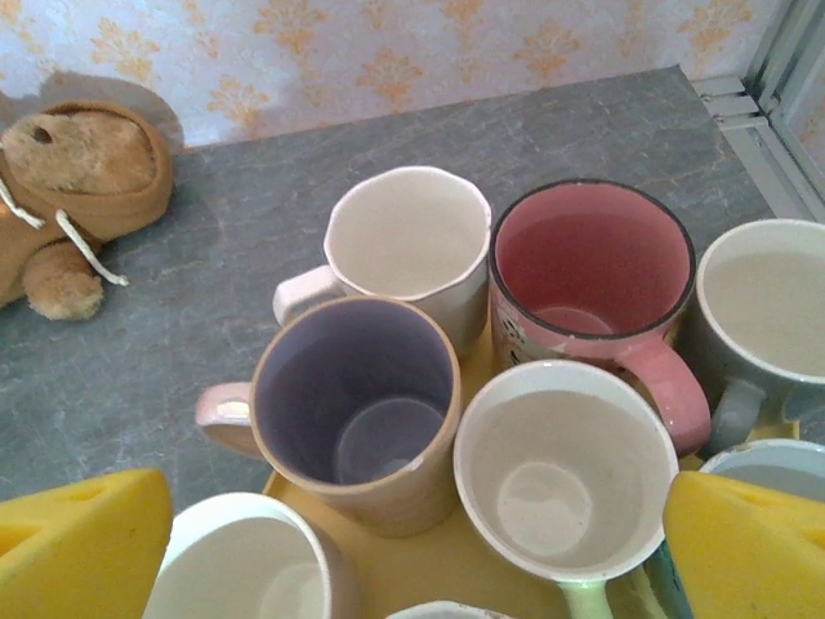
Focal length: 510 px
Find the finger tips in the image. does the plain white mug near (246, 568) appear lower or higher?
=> lower
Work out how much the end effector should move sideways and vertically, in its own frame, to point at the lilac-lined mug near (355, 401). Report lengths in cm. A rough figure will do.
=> left: 4 and down: 11
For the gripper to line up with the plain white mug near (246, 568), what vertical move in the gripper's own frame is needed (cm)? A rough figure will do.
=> down: 14
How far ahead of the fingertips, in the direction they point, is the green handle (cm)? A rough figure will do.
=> 4
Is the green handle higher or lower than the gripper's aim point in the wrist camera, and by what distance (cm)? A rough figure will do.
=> down: 10
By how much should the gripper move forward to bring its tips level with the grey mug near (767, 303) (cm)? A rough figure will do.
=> 16
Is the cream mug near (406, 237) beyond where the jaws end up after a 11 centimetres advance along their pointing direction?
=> yes
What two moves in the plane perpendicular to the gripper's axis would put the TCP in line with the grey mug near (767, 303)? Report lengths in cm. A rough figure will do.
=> right: 18 and down: 4
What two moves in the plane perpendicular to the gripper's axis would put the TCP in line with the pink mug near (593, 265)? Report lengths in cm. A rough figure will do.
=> right: 10 and down: 3
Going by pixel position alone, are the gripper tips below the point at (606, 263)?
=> yes
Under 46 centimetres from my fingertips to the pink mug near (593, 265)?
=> yes
